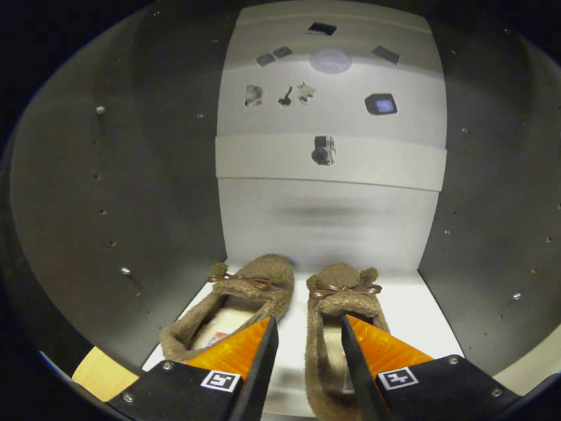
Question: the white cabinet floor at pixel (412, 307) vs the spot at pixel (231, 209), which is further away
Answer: the spot at pixel (231, 209)

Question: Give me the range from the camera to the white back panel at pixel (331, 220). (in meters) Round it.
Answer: approximately 0.31 meters

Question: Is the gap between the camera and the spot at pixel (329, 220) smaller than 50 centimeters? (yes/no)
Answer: yes

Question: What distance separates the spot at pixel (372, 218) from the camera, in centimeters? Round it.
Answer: approximately 29 centimeters

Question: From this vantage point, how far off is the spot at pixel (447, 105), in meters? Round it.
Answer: approximately 0.21 meters

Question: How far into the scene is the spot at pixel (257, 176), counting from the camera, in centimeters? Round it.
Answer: approximately 31 centimeters

